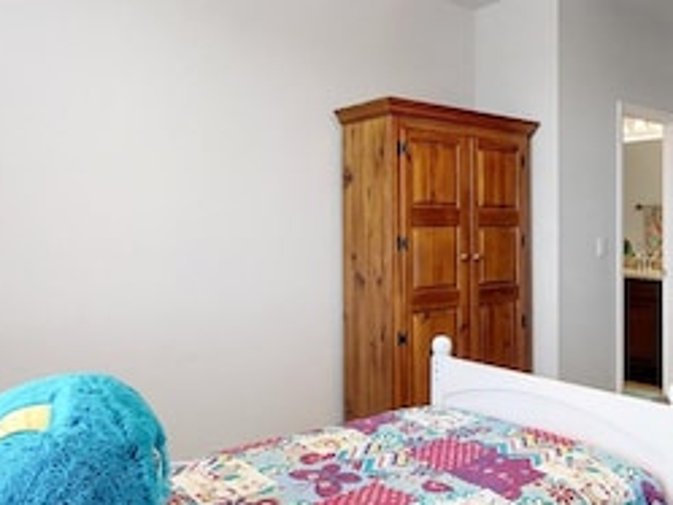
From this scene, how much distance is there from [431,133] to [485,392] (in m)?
1.58

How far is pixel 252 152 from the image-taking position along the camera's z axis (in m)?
3.31

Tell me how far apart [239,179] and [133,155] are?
47 centimetres

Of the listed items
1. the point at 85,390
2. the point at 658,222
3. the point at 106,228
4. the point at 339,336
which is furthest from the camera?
the point at 658,222

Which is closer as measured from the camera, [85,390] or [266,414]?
[85,390]

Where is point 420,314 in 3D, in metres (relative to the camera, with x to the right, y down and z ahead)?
(0.44, 0.30, 3.24)

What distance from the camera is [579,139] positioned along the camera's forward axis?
3674 millimetres

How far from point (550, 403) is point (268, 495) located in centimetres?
83

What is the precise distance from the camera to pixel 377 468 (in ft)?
5.68

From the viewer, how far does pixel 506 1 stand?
3815 millimetres

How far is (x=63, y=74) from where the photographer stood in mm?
2876

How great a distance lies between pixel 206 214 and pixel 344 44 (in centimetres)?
118

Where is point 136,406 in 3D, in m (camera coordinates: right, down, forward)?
(-0.37, 0.30, 1.44)

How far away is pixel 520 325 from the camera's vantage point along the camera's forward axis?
362 cm

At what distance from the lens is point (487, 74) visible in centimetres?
398

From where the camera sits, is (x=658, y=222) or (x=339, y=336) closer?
(x=339, y=336)

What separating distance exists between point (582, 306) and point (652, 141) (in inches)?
109

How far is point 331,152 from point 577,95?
149 cm

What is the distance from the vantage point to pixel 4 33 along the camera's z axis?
277cm

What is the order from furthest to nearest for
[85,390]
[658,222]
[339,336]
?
[658,222] > [339,336] > [85,390]

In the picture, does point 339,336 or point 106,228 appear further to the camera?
point 339,336

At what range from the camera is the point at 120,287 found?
2999mm

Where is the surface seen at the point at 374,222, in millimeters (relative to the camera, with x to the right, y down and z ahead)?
(223, -152, 3311)
